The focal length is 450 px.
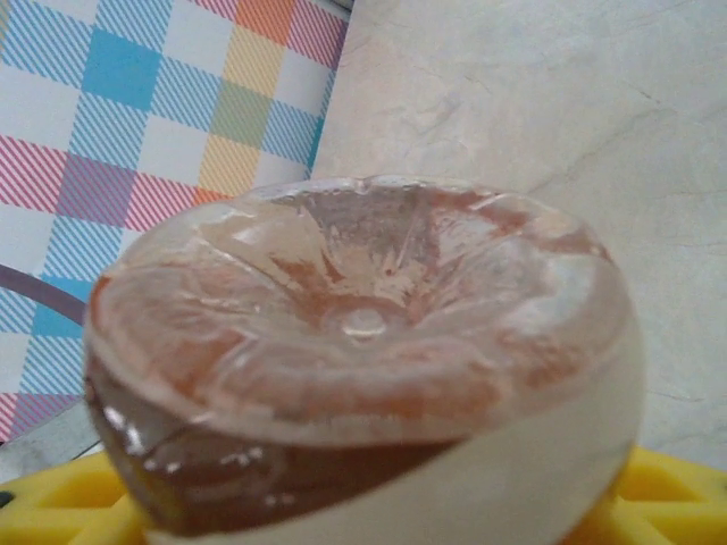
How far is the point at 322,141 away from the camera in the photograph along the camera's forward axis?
721 mm

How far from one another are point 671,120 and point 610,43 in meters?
0.086

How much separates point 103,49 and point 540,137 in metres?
0.589

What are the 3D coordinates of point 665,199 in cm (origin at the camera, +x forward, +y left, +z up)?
(27.3, -19.0, 4.6)

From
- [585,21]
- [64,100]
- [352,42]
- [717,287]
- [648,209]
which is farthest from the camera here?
[352,42]

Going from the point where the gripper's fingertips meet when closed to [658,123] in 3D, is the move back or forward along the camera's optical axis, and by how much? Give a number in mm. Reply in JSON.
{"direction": "forward", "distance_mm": 191}

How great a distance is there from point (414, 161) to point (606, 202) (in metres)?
0.235

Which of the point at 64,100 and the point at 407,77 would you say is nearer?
the point at 407,77

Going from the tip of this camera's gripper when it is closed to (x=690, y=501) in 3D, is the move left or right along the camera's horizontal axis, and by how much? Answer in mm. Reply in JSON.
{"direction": "right", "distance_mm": 43}

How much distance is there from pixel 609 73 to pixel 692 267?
6.14 inches

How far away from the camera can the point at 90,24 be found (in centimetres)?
59.4

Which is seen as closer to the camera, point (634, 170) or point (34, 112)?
point (634, 170)

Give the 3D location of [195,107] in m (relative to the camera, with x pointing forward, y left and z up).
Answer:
(0.680, 0.249, 0.256)

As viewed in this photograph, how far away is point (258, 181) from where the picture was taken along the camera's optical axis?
0.750 m

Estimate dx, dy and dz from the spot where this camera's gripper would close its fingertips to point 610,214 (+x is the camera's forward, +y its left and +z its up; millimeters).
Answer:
(208, -170, 76)

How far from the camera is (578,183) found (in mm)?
324

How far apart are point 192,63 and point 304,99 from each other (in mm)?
188

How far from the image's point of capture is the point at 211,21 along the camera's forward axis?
0.670 meters

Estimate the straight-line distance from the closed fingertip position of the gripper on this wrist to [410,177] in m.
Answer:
0.436

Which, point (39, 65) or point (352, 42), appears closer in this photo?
point (39, 65)

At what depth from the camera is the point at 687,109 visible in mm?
271

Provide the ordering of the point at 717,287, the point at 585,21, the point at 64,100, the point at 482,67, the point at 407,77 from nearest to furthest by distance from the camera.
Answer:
the point at 717,287, the point at 585,21, the point at 482,67, the point at 407,77, the point at 64,100

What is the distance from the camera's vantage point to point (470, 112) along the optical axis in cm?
43.5

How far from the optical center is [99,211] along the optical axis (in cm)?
63.7

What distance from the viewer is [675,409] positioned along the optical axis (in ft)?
0.818

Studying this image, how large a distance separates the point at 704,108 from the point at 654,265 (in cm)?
9.7

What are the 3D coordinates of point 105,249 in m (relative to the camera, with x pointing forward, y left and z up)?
(0.650, 0.371, 0.036)
